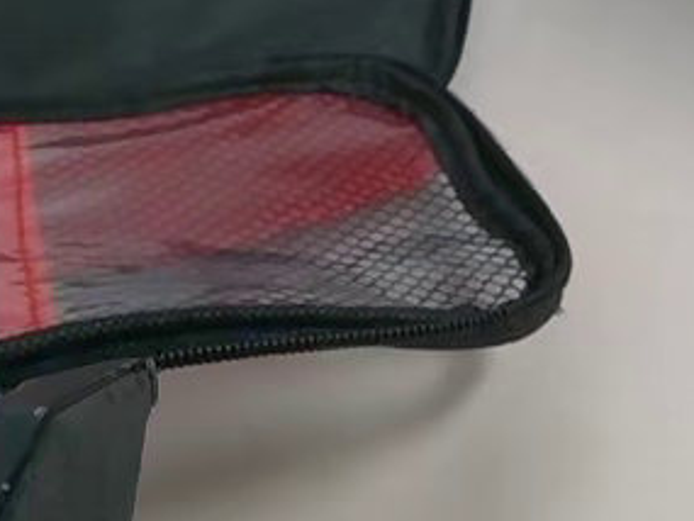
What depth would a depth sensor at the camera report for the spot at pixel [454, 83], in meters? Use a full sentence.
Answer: The distance between the camera and the spot at pixel [454, 83] comes out to 0.272 m.
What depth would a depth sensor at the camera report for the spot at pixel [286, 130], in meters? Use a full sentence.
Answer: The distance between the camera and the spot at pixel [286, 130] comes out to 0.237 m.
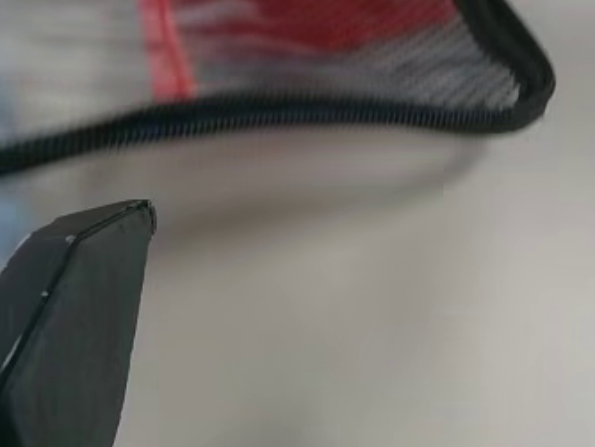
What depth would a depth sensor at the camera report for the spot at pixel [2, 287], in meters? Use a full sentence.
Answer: The distance between the camera and the spot at pixel [2, 287] comes out to 0.071 m.
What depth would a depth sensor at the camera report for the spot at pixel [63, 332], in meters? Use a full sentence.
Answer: The distance between the camera and the spot at pixel [63, 332] comes out to 0.070 m.
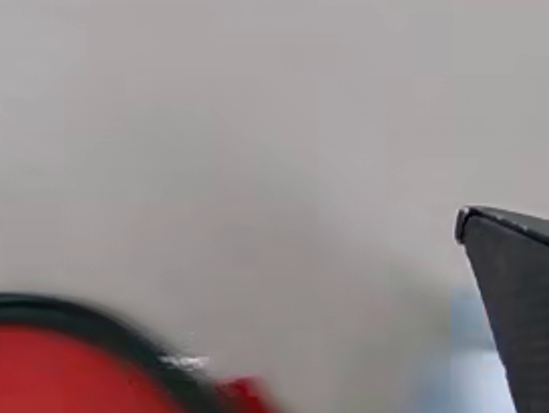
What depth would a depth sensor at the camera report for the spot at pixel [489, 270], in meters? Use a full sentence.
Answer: The distance between the camera and the spot at pixel [489, 270] comes out to 0.106 m.
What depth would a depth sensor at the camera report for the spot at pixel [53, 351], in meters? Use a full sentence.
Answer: The distance between the camera and the spot at pixel [53, 351] comes out to 0.233 m.
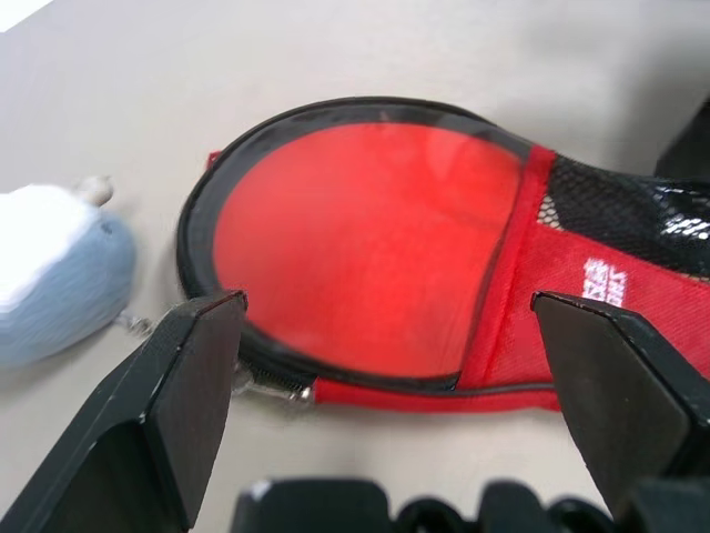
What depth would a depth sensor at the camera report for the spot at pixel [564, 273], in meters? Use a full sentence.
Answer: The distance between the camera and the spot at pixel [564, 273] comes out to 0.174 m.
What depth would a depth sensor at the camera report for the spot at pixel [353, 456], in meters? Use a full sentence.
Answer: The distance between the camera and the spot at pixel [353, 456] comes out to 0.160 m.
